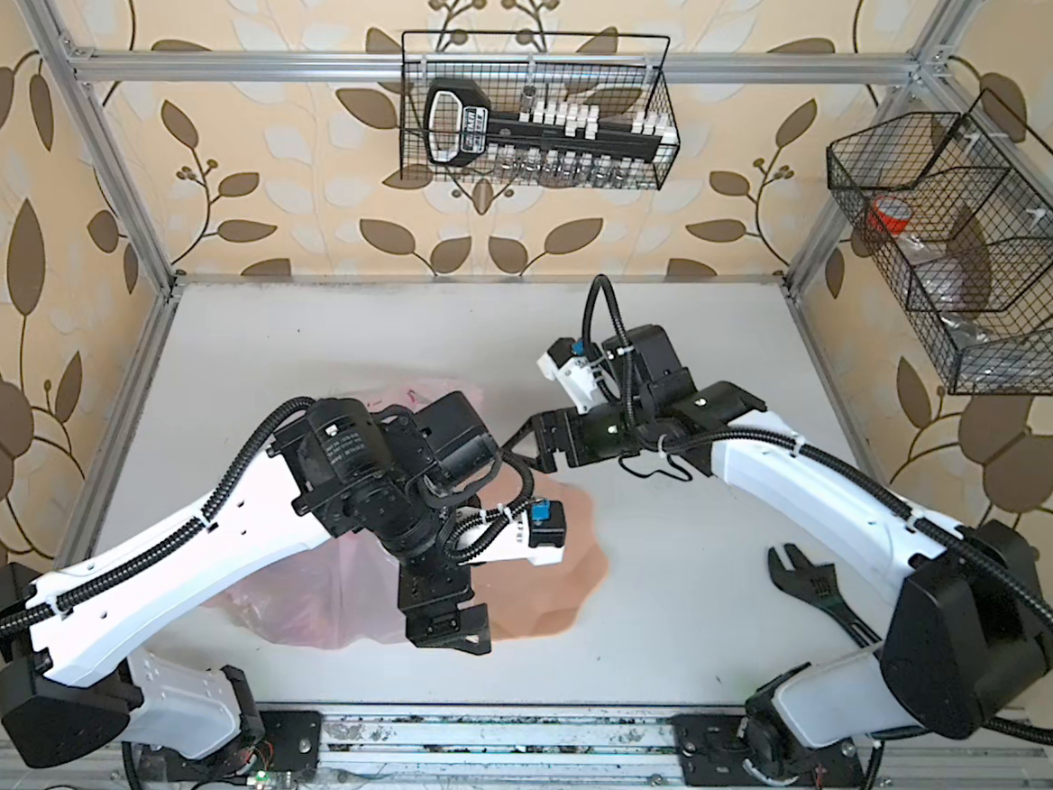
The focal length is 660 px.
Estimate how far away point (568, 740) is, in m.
0.765
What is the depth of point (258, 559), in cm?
42.3
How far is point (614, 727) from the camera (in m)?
0.774
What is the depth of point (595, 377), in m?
0.755
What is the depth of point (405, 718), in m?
0.786
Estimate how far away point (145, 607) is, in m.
0.402
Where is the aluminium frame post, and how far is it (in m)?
(164, 267), 1.239 m
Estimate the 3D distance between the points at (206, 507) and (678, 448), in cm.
41.2
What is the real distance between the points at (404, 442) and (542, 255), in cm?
79.9
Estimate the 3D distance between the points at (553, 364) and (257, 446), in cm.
42.5
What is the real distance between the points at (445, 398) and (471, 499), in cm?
8.0
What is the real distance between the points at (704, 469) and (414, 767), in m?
0.474
